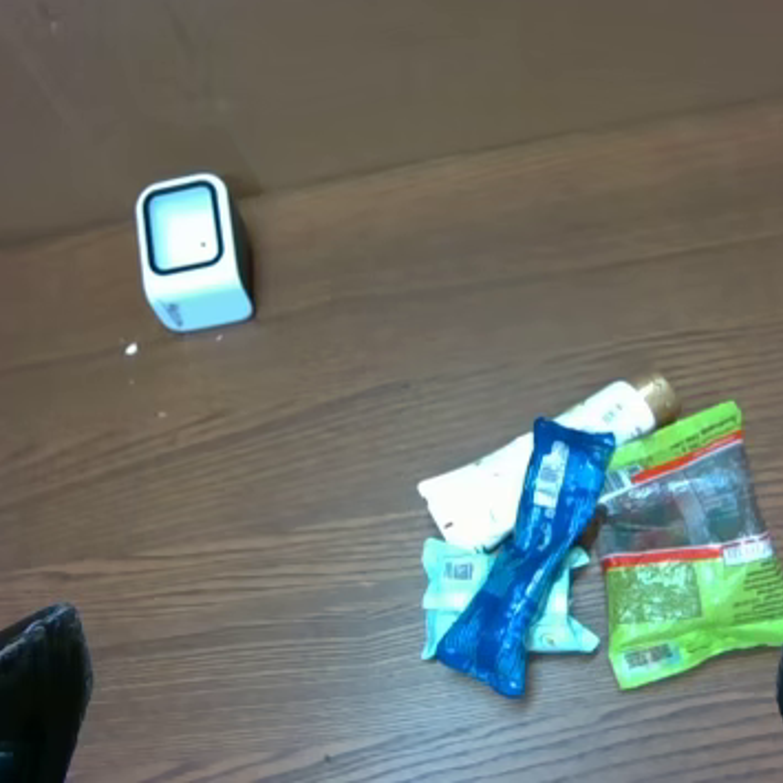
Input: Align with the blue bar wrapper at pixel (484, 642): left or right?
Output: right
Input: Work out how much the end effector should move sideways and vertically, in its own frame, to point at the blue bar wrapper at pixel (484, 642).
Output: right: 3.3 cm and down: 27.6 cm
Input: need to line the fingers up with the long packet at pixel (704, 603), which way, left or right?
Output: right
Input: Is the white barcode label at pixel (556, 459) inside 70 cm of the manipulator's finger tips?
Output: yep
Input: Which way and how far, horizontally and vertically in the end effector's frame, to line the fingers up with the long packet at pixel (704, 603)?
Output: right: 18.4 cm and down: 26.5 cm
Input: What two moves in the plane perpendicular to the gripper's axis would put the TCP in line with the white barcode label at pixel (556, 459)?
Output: right: 8.7 cm and down: 19.1 cm
